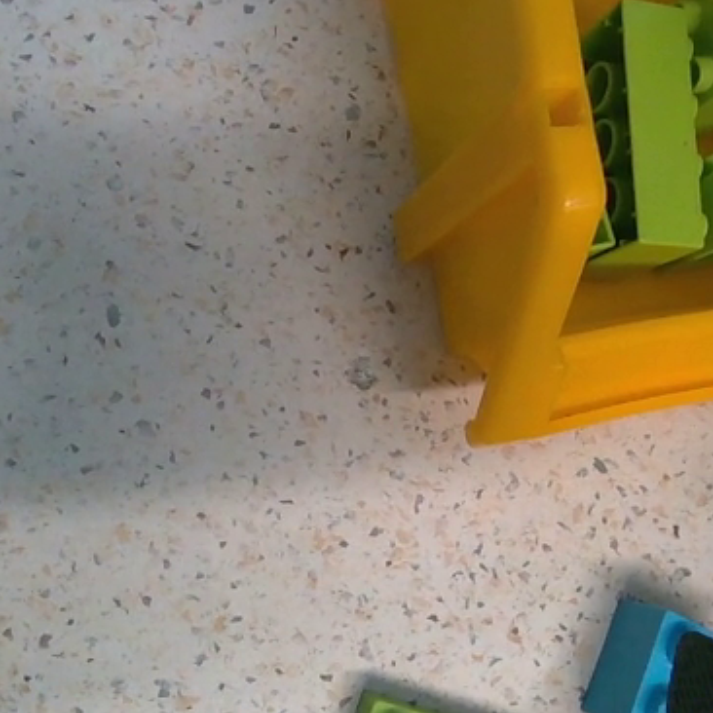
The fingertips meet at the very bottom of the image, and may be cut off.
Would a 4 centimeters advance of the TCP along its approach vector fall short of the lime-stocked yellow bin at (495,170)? yep
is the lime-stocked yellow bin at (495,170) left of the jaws nope
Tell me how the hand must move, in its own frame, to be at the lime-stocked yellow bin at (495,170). right by 3.4 centimeters, up by 4.7 centimeters, forward by 8.0 centimeters
